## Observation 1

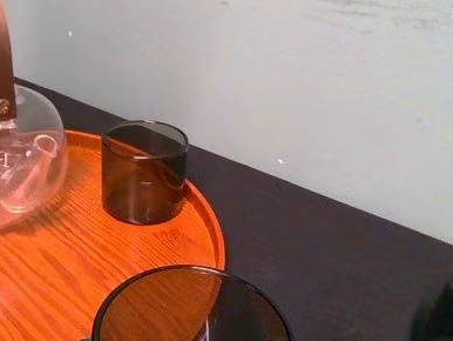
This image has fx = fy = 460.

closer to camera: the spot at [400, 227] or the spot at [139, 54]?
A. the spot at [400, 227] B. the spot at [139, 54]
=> A
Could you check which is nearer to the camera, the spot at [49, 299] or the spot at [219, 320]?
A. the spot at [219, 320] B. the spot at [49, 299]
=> A
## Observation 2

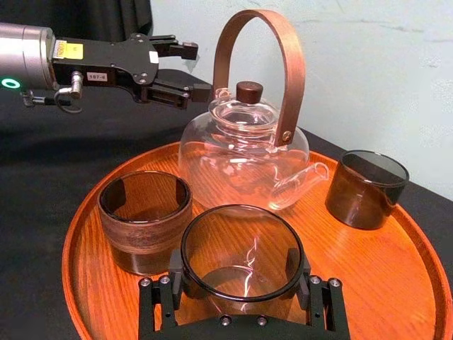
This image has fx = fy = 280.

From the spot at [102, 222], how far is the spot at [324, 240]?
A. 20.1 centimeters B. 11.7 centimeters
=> A
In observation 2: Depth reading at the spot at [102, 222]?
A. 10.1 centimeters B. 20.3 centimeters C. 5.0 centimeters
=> B
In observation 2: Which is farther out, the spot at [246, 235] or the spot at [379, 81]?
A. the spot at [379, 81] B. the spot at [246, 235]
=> A
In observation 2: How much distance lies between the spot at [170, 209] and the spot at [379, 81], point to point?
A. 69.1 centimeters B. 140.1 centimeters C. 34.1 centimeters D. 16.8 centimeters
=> C
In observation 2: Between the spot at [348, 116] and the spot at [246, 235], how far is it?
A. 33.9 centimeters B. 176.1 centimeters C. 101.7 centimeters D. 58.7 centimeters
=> A
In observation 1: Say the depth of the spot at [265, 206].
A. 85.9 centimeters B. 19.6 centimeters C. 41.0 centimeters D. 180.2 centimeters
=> C
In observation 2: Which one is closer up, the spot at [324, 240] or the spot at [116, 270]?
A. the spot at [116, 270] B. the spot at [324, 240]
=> A
